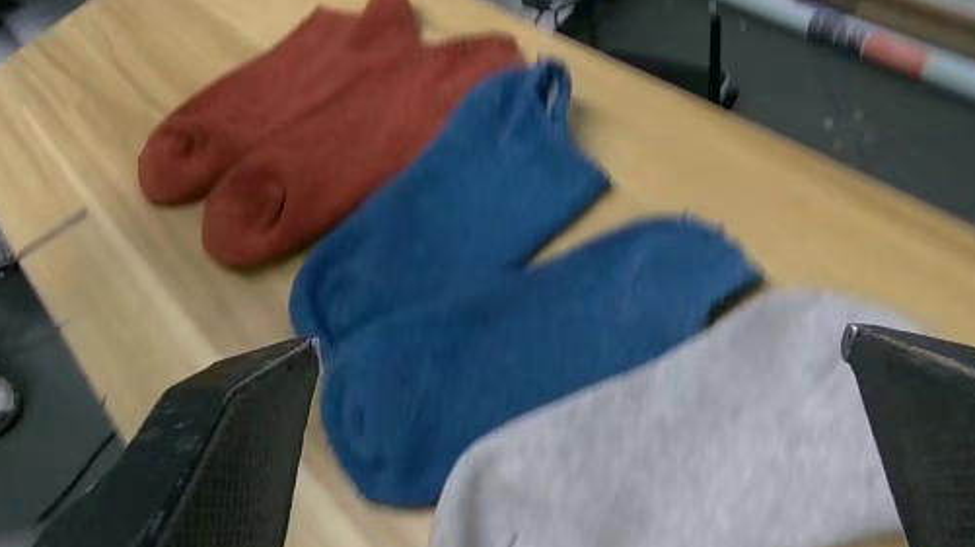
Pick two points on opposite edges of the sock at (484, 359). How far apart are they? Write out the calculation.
Real size ≈ 16.8 cm
Edge pixels: (337, 456), (695, 222)
Size in the image = √((695 − 337)² + (456 − 222)²) = 428 px
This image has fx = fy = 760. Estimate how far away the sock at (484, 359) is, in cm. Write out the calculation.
Depth = focal length × real size ÷ size in the image = 760 × 16.8 ÷ 428 = 29.8 cm
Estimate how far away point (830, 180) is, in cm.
31.3
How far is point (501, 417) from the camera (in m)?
0.284
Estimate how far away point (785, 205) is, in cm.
31.2
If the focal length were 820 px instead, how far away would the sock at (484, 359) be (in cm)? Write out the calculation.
Depth = focal length × real size ÷ size in the image = 820 × 16.8 ÷ 428 = 32.2 cm
